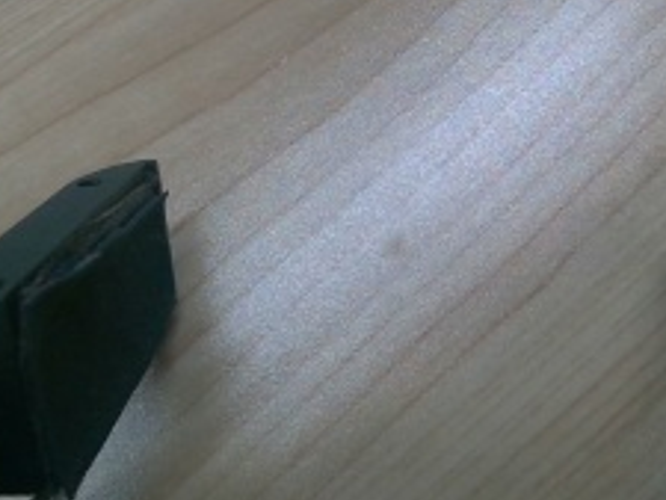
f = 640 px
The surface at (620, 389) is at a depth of 0.095 metres.
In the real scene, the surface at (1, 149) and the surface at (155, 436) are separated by 0.055 metres, point to point.
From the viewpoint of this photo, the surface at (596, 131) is 0.106 metres away.
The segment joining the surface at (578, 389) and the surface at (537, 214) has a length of 0.028 metres.
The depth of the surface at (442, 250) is 0.103 metres.
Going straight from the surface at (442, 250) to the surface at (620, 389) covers 0.034 metres.
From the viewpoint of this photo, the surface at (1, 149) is 0.113 metres away.
